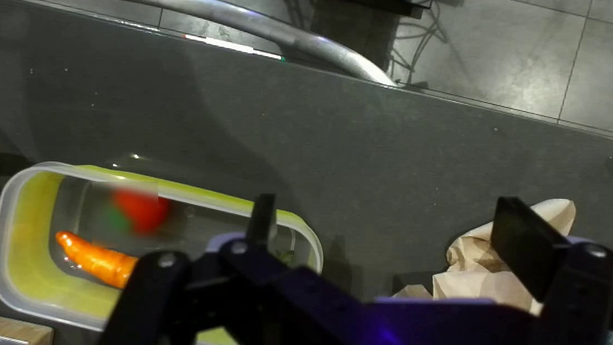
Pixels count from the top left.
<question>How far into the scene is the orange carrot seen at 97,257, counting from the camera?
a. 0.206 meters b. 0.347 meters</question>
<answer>b.</answer>
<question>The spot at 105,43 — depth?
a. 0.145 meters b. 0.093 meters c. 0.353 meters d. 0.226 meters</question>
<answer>c.</answer>
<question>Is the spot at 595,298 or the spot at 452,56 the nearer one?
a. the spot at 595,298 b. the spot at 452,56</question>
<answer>a.</answer>
